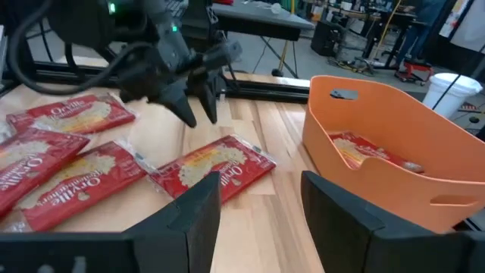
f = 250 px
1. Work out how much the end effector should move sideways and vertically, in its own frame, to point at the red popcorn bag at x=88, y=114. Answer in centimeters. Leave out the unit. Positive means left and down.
[27.6, 5.3]
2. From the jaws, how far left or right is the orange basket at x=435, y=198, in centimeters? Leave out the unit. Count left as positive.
-20.9
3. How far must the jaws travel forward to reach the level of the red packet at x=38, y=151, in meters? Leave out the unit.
0.195
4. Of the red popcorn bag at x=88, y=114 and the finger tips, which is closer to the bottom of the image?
the finger tips
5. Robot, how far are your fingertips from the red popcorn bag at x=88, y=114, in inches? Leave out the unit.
16.6
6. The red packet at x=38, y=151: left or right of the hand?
left
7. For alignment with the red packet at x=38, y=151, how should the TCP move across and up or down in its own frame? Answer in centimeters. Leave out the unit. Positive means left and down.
[27.6, 7.2]
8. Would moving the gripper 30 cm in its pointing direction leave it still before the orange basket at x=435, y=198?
no
